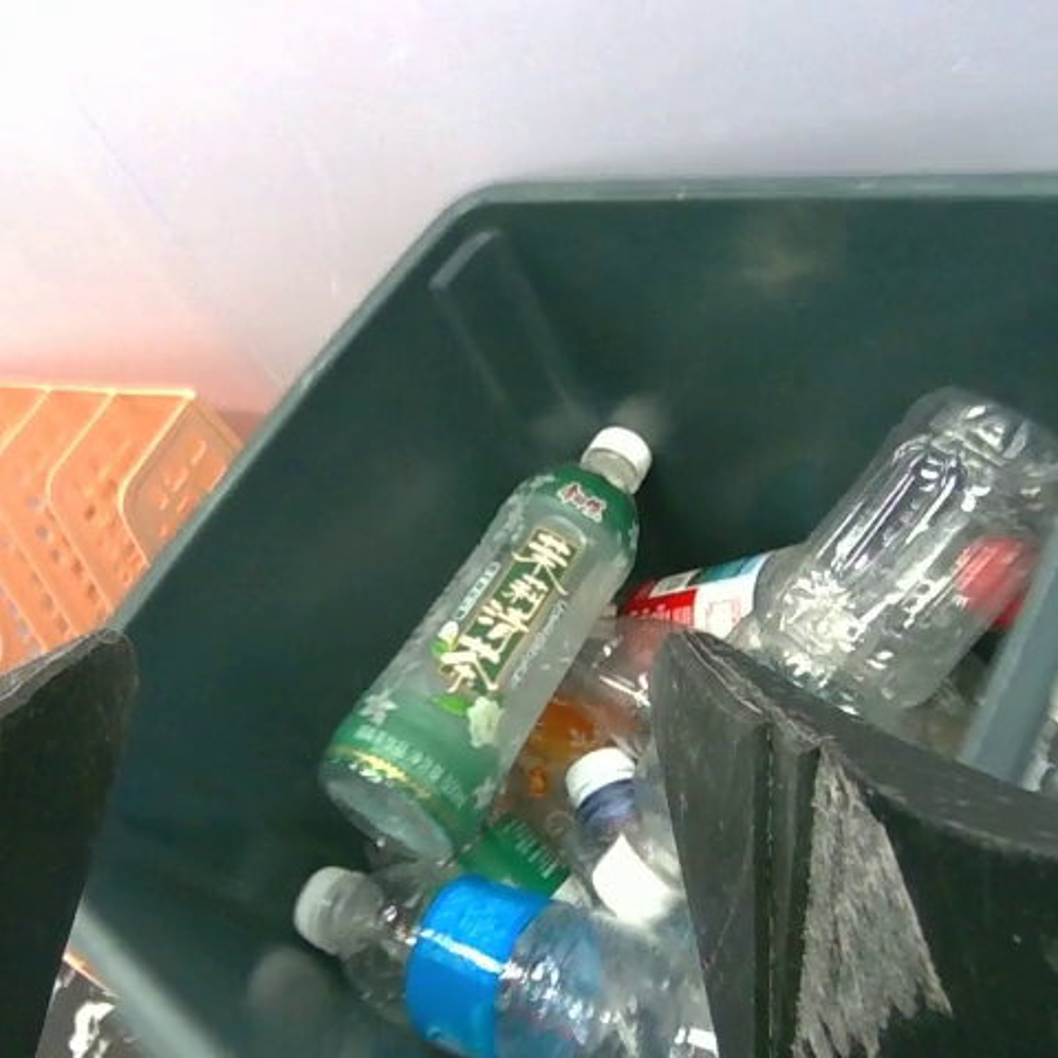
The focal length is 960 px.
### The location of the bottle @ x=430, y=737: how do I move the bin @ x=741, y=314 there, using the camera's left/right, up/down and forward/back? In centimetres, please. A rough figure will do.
left by 12 centimetres, down by 16 centimetres, back by 1 centimetre

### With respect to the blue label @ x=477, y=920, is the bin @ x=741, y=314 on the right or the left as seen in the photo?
right

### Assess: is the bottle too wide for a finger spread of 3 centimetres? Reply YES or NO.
YES

